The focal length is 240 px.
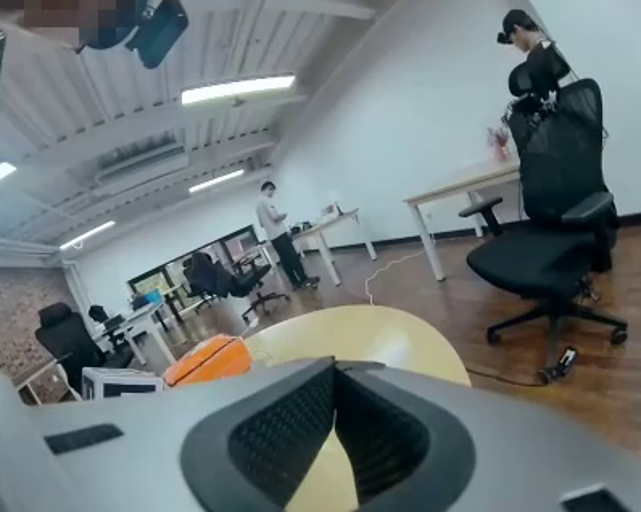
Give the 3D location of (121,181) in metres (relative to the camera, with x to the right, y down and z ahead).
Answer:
(-2.901, -1.026, 2.920)

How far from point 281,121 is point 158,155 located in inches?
88.76

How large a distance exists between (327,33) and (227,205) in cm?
408.0

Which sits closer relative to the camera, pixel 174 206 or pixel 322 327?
pixel 322 327

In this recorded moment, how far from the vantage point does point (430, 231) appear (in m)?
2.861

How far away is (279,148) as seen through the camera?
182.75 inches

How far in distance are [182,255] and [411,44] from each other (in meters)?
5.441

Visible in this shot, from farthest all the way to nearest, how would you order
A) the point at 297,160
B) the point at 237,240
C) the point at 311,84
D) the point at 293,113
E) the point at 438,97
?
the point at 237,240, the point at 297,160, the point at 293,113, the point at 311,84, the point at 438,97

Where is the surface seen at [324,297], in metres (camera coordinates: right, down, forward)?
(0.044, 0.471, 2.780)

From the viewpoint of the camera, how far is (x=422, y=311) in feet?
5.406

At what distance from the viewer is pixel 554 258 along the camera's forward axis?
66.0 cm

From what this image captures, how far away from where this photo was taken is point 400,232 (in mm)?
3284

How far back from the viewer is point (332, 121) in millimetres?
3237

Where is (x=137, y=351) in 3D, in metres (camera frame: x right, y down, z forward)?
(-2.598, 1.394, 2.968)

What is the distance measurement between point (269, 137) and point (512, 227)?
450.9 cm

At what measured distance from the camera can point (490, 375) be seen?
91.8 cm

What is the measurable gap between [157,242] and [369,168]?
458.6 centimetres

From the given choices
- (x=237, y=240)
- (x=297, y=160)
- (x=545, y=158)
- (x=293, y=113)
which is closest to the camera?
(x=545, y=158)

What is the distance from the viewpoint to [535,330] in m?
0.966

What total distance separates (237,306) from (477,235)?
3.659m

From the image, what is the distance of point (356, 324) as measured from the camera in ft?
1.503

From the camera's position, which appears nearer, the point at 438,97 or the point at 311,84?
the point at 438,97
